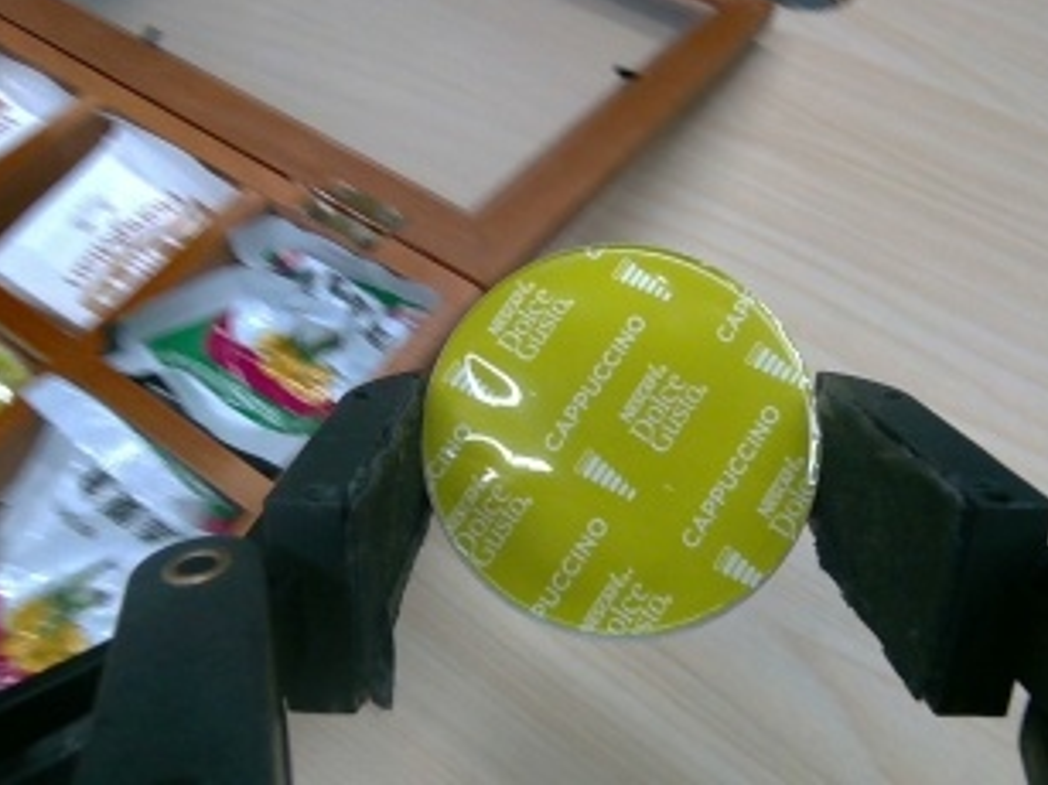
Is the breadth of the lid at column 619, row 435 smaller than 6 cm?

Yes

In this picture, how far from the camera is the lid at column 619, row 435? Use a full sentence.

The lid at column 619, row 435 sits 8.8 cm from the camera.

